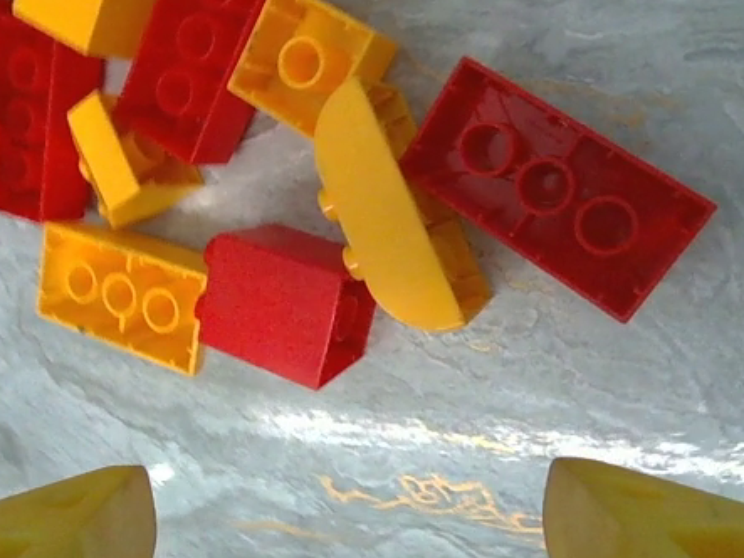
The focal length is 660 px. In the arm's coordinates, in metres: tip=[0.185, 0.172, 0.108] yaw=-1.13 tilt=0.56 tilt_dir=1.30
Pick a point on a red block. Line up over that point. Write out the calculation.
Red block: at (600, 219)
Going straight down, the gripper lands at: (496, 345)
Offset right in the picture ~ 0.026 m
Offset up in the picture ~ 0.035 m
Picture right, in the arm's axes = (cos(yaw), sin(yaw)) = (cos(-1.13), sin(-1.13)) = (0.427, -0.904)
Picture up, in the arm's axes = (-sin(yaw), cos(yaw)) = (0.904, 0.427)
Move = offset right * picture right + offset up * picture up = 0.026 * (0.427, -0.904) + 0.035 * (0.904, 0.427) = (0.043, -0.009) m
Target = tip + move = (0.185, 0.172) + (0.043, -0.009) = (0.228, 0.163) m
Distance to move = sqrt(0.043**2 + (-0.009)**2) = 0.044 m
Lined up already (within 0.02 m)? 0.044 >= 0.02, so no
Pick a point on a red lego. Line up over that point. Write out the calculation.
Red lego: at (175, 101)
Going straight down, the gripper lands at: (496, 345)
Offset right in the picture ~ -0.086 m
Offset up in the picture ~ 0.068 m
Picture right, in the arm's axes = (cos(yaw), sin(yaw)) = (cos(-1.13), sin(-1.13)) = (0.427, -0.904)
Picture up, in the arm's axes = (-sin(yaw), cos(yaw)) = (0.904, 0.427)
Move = offset right * picture right + offset up * picture up = -0.086 * (0.427, -0.904) + 0.068 * (0.904, 0.427) = (0.025, 0.107) m
Target = tip + move = (0.185, 0.172) + (0.025, 0.107) = (0.210, 0.279) m
Distance to move = sqrt(0.025**2 + 0.107**2) = 0.110 m
Lined up already (within 0.02 m)? 0.110 >= 0.02, so no
